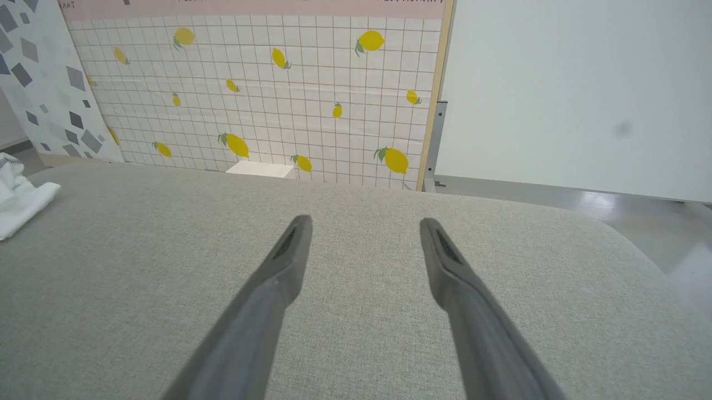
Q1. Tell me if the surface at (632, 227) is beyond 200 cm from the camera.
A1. No.

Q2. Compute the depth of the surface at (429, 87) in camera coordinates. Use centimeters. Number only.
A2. 79.4

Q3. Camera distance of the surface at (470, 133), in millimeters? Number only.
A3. 1008

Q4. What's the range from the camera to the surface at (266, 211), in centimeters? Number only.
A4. 37.6

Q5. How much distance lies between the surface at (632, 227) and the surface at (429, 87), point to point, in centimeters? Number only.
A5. 94.0

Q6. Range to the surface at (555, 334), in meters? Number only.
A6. 0.241

